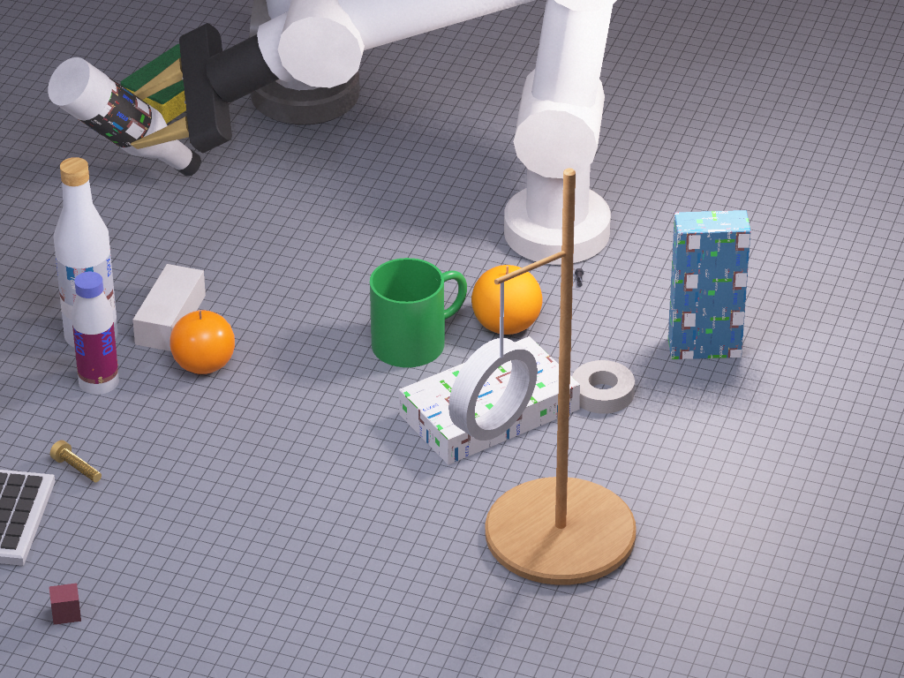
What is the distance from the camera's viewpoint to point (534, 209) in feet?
11.28

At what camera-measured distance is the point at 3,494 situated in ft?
10.21

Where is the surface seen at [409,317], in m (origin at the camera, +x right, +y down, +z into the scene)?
(-0.047, -0.024, 3.256)

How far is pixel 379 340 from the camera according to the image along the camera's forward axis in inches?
129.71

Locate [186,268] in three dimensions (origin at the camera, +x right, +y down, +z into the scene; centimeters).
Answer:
(-30.0, -7.9, 338.2)

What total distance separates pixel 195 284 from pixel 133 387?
0.15 metres

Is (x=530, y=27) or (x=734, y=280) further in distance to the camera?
(x=530, y=27)

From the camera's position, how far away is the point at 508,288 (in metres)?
3.30

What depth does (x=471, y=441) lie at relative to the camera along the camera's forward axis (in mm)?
3173

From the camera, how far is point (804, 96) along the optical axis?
3710 mm

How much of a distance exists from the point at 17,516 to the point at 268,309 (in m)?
0.44

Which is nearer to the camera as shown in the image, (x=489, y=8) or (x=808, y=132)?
(x=489, y=8)

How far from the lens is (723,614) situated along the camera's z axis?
299.4cm

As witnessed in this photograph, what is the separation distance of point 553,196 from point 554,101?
0.13m

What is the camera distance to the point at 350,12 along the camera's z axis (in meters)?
3.30

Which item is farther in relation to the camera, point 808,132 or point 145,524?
point 808,132

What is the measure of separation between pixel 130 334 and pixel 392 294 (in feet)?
0.98
